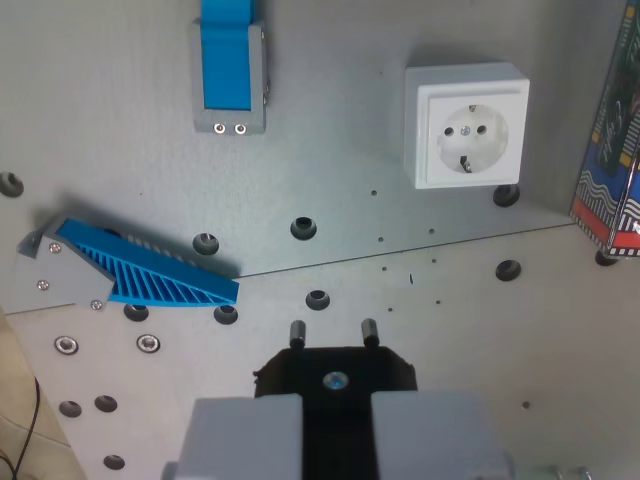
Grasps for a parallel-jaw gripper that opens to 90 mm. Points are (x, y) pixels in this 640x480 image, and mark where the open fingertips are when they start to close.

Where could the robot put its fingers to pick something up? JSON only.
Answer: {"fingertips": [[391, 127], [529, 118]]}

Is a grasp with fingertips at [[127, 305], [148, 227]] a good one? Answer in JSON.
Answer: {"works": true}

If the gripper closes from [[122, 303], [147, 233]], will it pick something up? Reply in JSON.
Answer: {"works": true}

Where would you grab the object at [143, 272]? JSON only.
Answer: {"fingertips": [[110, 314], [135, 210]]}

